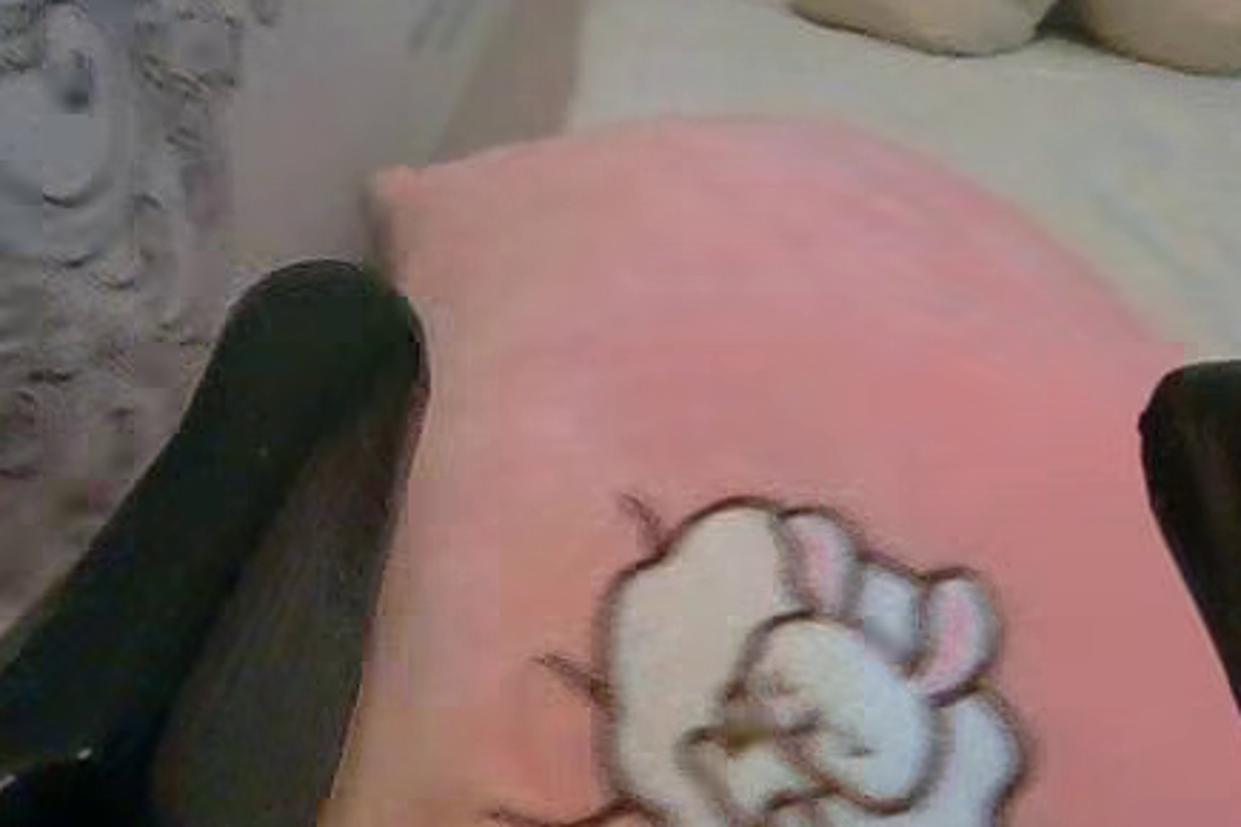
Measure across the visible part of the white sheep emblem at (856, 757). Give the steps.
Physical size ≈ 7.1 cm
Opposite edges: (590, 693), (1011, 795)
Size in the image = √((1011 − 590)² + (795 − 693)²) = 433 px
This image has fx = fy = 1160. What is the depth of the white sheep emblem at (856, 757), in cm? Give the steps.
Depth = focal length × physical size / size in the image = 1160 × 7.1 / 433 = 19.0 cm
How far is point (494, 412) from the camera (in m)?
0.26
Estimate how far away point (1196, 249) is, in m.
0.72
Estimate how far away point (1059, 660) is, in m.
0.20
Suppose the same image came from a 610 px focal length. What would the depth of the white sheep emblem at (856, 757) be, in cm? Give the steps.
Depth = focal length × physical size / size in the image = 610 × 7.1 / 433 = 10.0 cm
